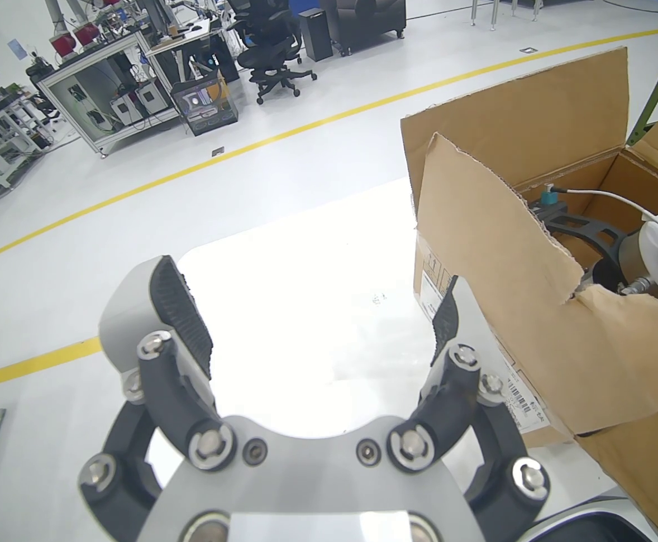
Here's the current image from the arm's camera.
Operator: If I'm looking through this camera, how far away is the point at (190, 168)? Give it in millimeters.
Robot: 2168 mm
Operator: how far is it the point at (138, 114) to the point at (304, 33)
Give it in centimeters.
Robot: 216.6 cm
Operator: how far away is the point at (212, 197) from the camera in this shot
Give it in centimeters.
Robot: 184.8 cm
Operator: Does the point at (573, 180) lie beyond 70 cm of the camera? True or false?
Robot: False
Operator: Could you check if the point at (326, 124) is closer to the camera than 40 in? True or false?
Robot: False
